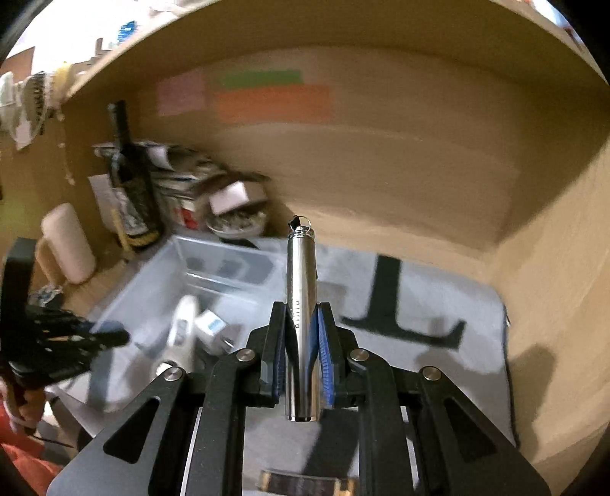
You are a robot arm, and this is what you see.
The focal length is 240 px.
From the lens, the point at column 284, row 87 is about 11.8 inches away.
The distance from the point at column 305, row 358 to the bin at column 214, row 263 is 9.1 inches.
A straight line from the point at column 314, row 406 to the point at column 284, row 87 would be 15.3 inches long.
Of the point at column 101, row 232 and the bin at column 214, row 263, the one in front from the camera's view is the bin at column 214, row 263.
